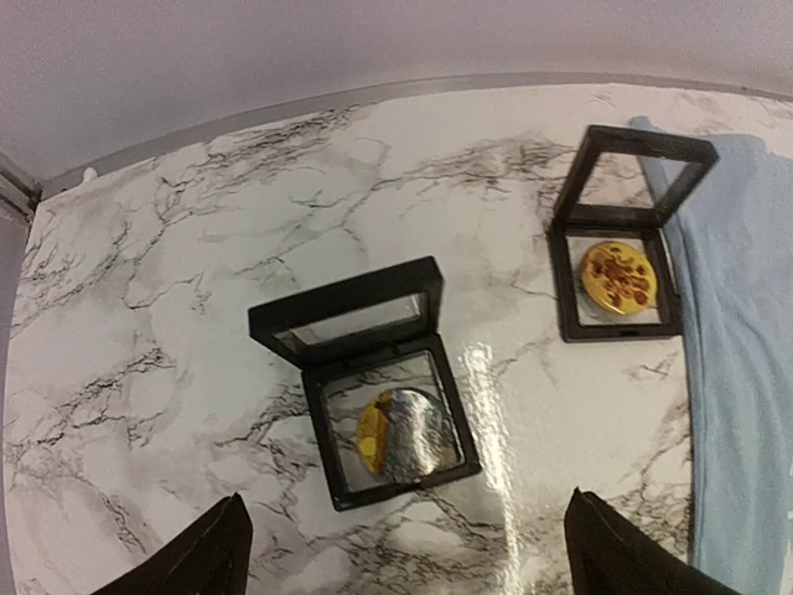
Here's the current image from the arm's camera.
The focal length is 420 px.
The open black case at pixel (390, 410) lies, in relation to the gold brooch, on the left side of it in the image.
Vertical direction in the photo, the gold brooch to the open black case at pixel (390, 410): down.
